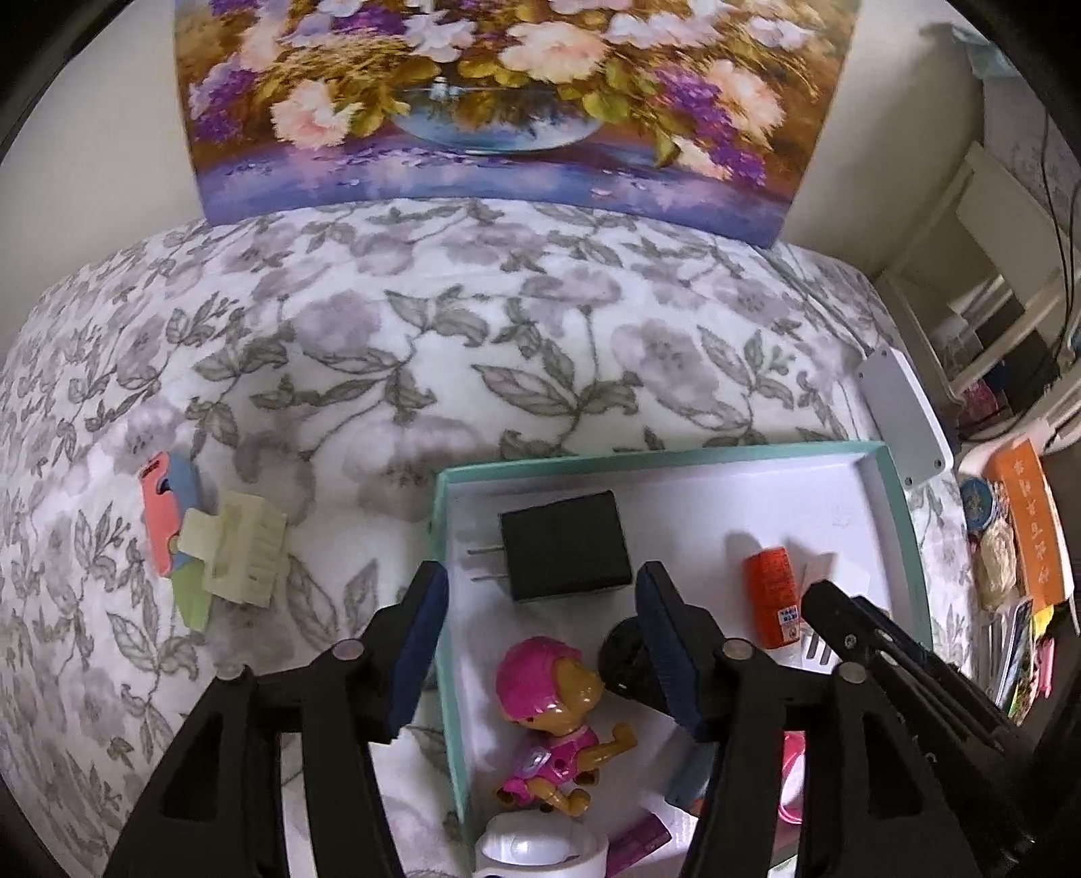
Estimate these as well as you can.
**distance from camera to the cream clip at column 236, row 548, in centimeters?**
14.9 centimeters

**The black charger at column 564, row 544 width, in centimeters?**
5.1 centimeters

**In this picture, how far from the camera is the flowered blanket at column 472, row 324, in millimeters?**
242 millimeters

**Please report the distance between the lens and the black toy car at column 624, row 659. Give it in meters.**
0.154 meters

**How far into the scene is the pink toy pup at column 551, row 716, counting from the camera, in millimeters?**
134 millimeters

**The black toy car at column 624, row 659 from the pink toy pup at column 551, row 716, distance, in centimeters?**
3.9 centimeters

